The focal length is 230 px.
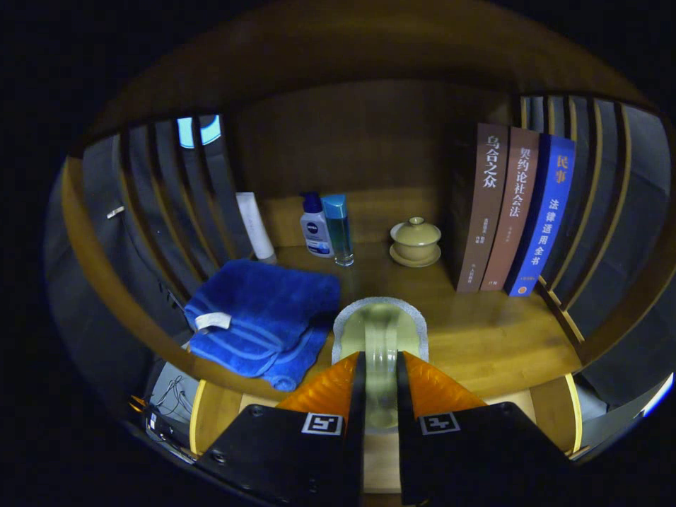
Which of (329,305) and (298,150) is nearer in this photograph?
(329,305)

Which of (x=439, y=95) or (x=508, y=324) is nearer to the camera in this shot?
(x=508, y=324)

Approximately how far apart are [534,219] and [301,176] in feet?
1.232

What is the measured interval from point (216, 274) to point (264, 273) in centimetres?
7.2

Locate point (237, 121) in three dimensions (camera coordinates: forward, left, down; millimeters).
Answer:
(338, 206, -284)

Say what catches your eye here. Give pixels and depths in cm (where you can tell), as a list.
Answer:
- white tube (255, 224): 38.8 cm
- small blue-capped bottle (315, 228): 39.7 cm
- saucer (421, 264): 35.6 cm
- wooden countertop (490, 338): 21.9 cm
- clear glass cup (380, 331)
- folded blue towel (260, 320): 23.3 cm

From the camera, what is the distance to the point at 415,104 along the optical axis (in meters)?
0.284

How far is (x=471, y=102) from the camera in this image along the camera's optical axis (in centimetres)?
25.4

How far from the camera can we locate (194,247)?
0.987 ft

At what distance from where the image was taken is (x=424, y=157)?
340mm

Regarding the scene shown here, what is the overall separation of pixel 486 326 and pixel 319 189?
1.218 feet

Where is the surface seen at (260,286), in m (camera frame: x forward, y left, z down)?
(0.289, 0.103, 0.048)

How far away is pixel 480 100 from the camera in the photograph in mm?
246

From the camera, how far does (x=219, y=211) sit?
1.177 feet

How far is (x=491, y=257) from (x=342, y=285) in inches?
8.97

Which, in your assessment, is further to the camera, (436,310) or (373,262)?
(373,262)

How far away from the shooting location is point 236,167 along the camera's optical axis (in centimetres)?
38.9

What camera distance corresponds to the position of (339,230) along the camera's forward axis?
364 millimetres
